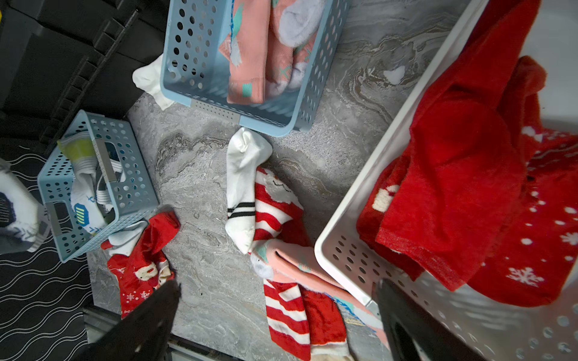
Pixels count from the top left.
In this frame rotated by 180 degrees, is the red sock near (141, 271) to the right or left of the red-and-white striped fabric sock near (308, 331)? Answer in JSON. Answer: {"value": "right"}
Leave the rightmost of the two items and take the other. Which one gets taken, the red-and-white striped fabric sock near (308, 331) or the red sock near (141, 271)? Answer in JSON. Answer: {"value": "the red sock"}
